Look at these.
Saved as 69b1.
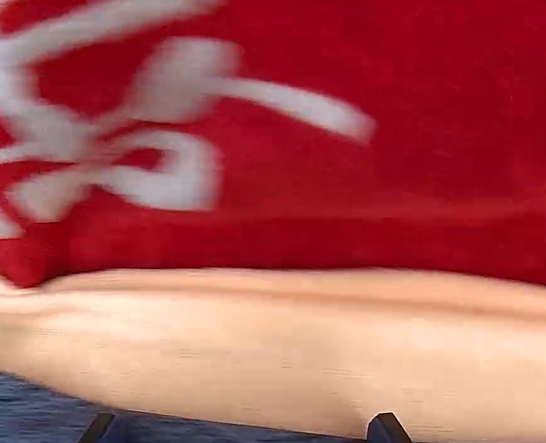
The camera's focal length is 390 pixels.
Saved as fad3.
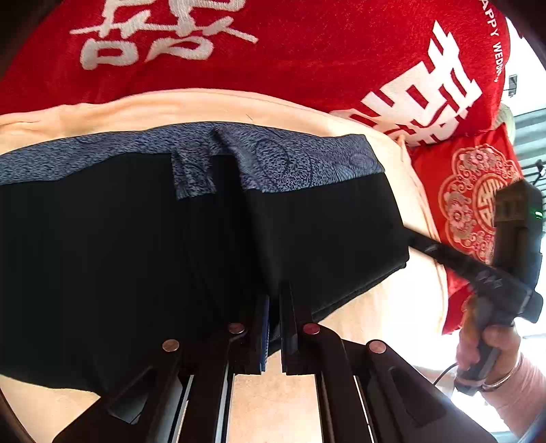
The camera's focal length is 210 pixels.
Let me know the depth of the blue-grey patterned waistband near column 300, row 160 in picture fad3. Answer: ~15.4 centimeters.
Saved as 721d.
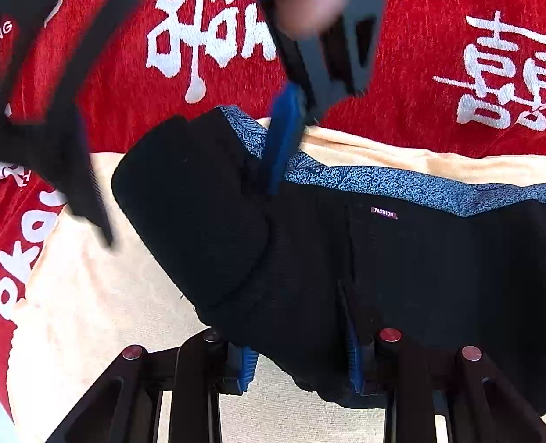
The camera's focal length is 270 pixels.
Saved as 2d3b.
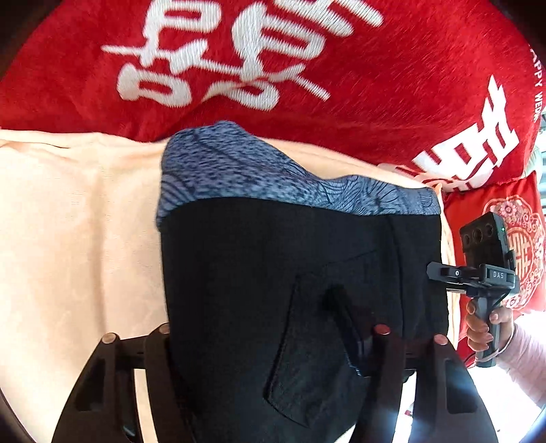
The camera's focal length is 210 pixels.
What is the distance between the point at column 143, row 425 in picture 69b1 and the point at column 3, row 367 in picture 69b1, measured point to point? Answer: ~7.3 centimeters.
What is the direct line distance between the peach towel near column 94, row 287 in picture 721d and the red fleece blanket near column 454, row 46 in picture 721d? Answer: ~45.3 centimeters.
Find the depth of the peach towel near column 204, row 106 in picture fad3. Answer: ~17.7 centimeters.
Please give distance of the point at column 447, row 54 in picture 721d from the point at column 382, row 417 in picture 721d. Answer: ~32.9 centimeters.
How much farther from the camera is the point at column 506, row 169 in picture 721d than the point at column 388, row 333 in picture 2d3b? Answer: 15.3 centimeters.
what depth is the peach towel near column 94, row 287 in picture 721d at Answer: ~23.8 centimeters.
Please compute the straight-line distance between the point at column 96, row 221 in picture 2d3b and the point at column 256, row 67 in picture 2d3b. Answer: ~18.1 centimeters.
